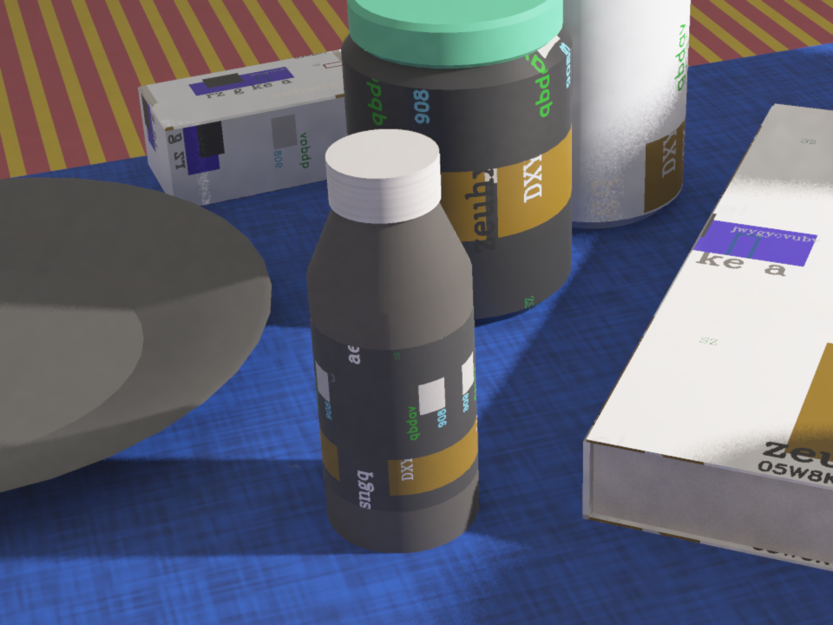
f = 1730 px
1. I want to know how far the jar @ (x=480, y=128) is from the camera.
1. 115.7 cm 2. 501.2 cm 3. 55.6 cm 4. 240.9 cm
3.
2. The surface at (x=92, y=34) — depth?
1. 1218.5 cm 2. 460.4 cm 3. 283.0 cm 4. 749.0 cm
3.
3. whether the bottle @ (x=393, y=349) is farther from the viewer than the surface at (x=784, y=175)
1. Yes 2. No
2.
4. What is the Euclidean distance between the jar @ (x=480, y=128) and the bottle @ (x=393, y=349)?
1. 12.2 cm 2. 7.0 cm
1.
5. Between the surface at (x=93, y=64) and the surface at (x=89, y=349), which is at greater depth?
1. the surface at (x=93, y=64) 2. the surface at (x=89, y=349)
1.
